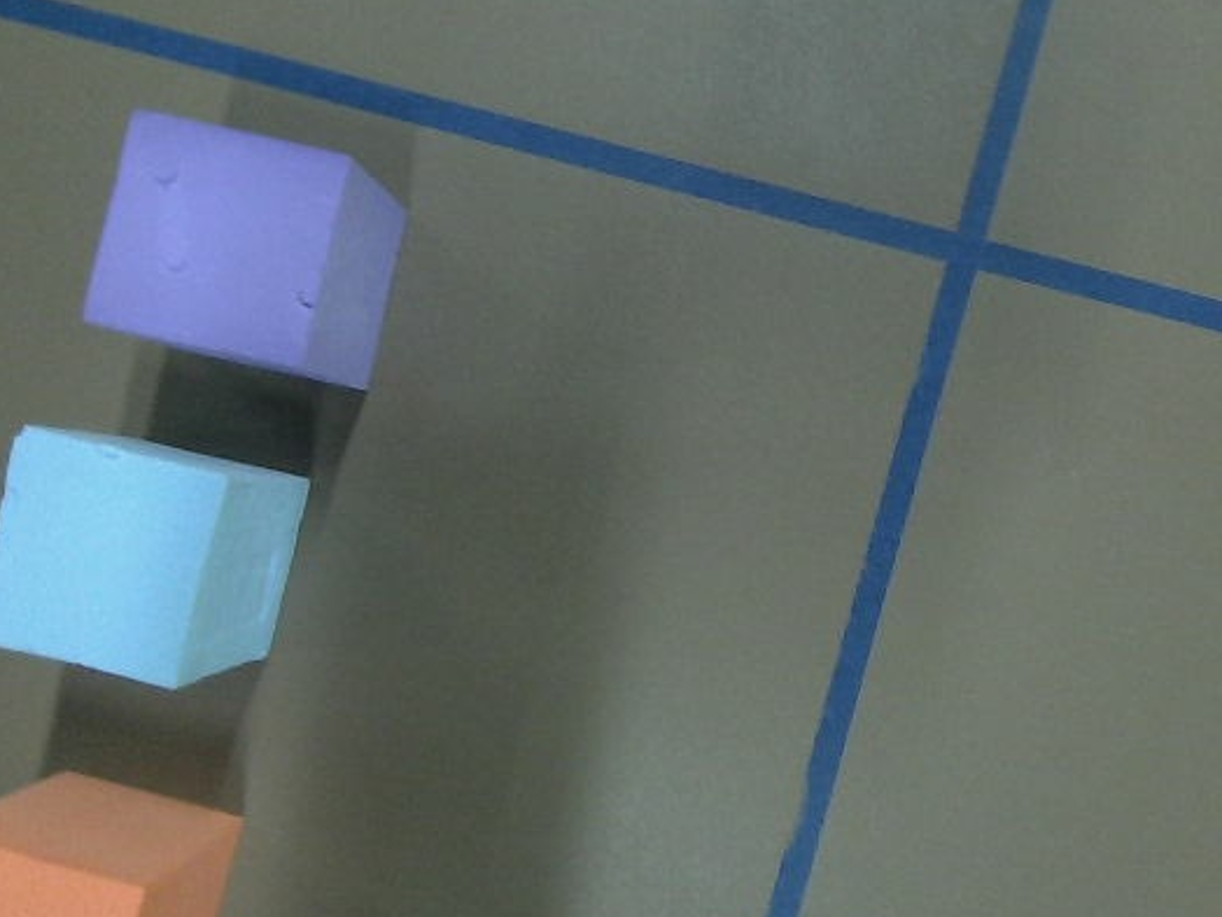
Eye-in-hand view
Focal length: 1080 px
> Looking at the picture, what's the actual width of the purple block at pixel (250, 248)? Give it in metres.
0.080 m
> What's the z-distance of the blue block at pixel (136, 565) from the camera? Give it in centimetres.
28.3 cm
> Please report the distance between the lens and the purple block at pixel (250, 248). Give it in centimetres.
29.2 cm
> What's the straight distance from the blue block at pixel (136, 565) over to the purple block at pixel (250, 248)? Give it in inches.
3.5 in
